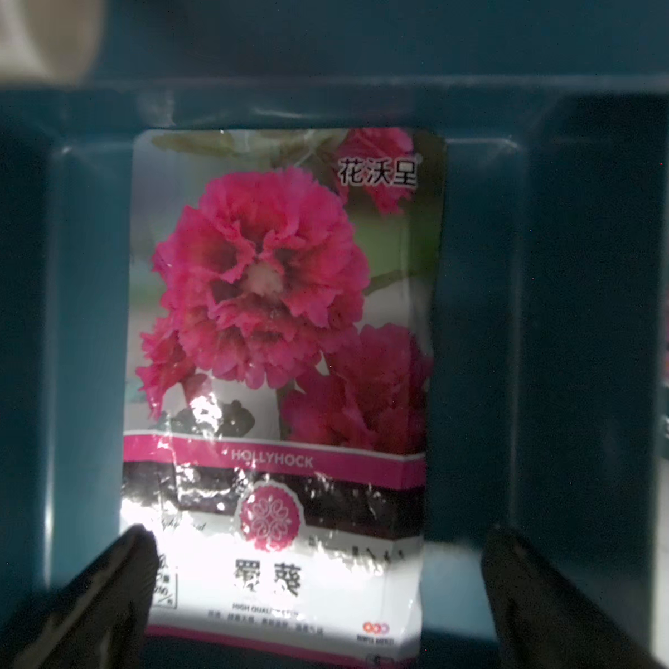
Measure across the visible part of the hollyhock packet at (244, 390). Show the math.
Real span ≈ 11.0 cm
Endpoints: (126, 385), (427, 399)
Span in pixels = √((427 − 126)² + (399 − 385)²) = 301 px
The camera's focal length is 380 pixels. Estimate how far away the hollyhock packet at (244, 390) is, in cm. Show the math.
Distance from the camera = focal length × real span ÷ span in pixels = 380 × 11.0 ÷ 301 = 13.9 cm
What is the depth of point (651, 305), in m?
0.078
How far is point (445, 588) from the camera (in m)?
0.132
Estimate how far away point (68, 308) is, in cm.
14.6
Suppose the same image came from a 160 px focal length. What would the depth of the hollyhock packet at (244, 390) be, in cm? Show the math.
Distance from the camera = focal length × real span ÷ span in pixels = 160 × 11.0 ÷ 301 = 5.8 cm
